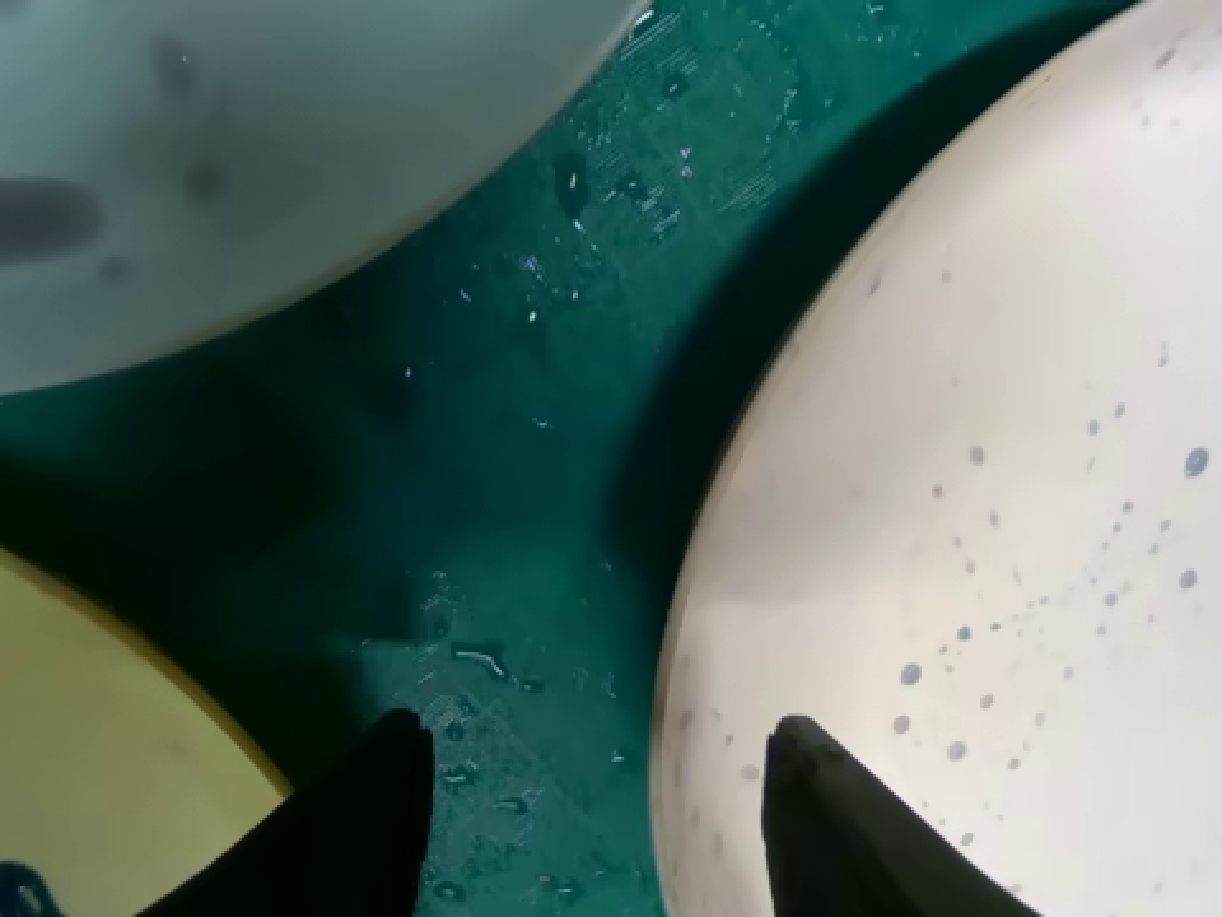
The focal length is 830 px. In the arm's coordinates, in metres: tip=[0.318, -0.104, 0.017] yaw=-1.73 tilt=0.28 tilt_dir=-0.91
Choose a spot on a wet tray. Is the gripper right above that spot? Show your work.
Wet tray: at (520, 459)
Where the gripper would land: (564, 663)
Error right in the image ≈ -0.006 m
Error up in the image ≈ 0.029 m
Image right, in the arm's axes = (cos(yaw), sin(yaw)) = (cos(-1.73), sin(-1.73)) = (-0.159, -0.987)
Image up, in the arm's axes = (-sin(yaw), cos(yaw)) = (0.987, -0.159)
Move = error right * image right + error up * image up = -0.006 * (-0.159, -0.987) + 0.029 * (0.987, -0.159) = (0.030, 0.001) m
New position = tip + move = (0.318, -0.104) + (0.030, 0.001) = (0.348, -0.103) m
Length of the move = sqrt(0.030^2 + 0.001^2) = 0.030 m
Lined up (within 0.02 m)? 0.030 >= 0.02, so no
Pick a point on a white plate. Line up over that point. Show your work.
White plate: at (1055, 485)
Where the gripper would land: (564, 663)
Error right in the image ≈ 0.073 m
Error up in the image ≈ 0.024 m
Image right, in the arm's axes = (cos(yaw), sin(yaw)) = (cos(-1.73), sin(-1.73)) = (-0.159, -0.987)
Image up, in the arm's axes = (-sin(yaw), cos(yaw)) = (0.987, -0.159)
Move = error right * image right + error up * image up = 0.073 * (-0.159, -0.987) + 0.024 * (0.987, -0.159) = (0.012, -0.076) m
New position = tip + move = (0.318, -0.104) + (0.012, -0.076) = (0.330, -0.180) m
Length of the move = sqrt(0.012^2 + (-0.076)^2) = 0.077 m
Already lined up (within 0.02 m)? 0.077 >= 0.02, so no
